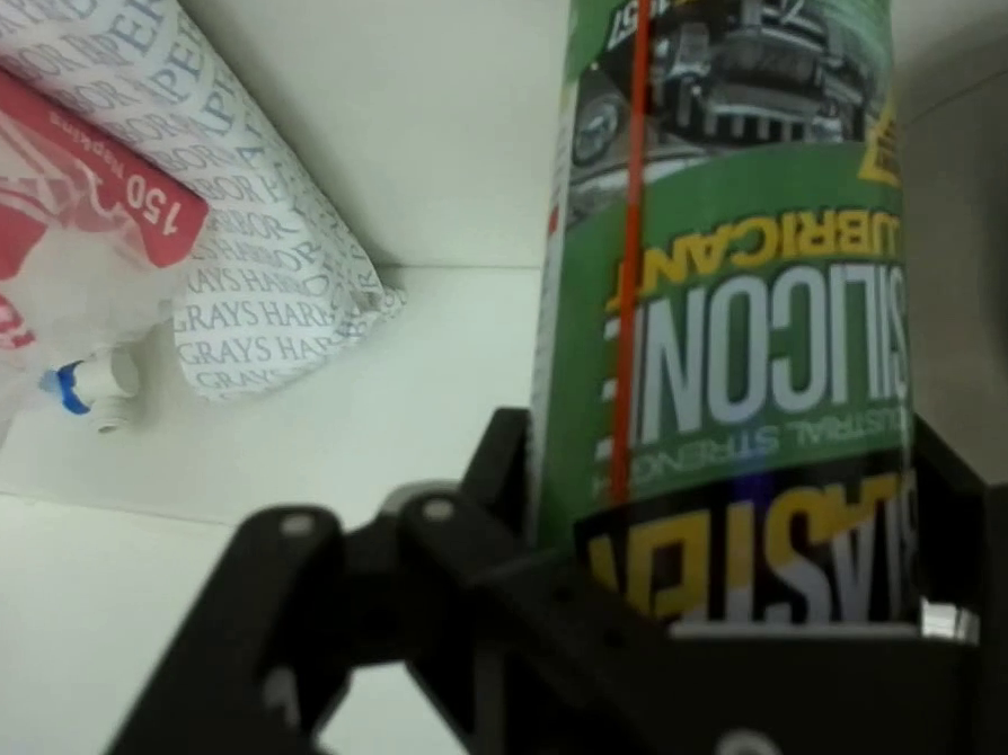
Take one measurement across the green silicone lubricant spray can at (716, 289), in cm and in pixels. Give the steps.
Real size ≈ 5.8 cm
Endpoints: (541, 289), (904, 289)
Size in the image = 904 − 541 = 363 px
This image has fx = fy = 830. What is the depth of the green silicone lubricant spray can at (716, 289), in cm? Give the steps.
Depth = focal length × real size / size in the image = 830 × 5.8 / 363 = 13.3 cm
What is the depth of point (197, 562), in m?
0.454
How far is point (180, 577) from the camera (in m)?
0.453
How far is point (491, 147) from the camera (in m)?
0.339
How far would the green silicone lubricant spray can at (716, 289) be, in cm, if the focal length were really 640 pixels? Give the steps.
Depth = focal length × real size / size in the image = 640 × 5.8 / 363 = 10.2 cm
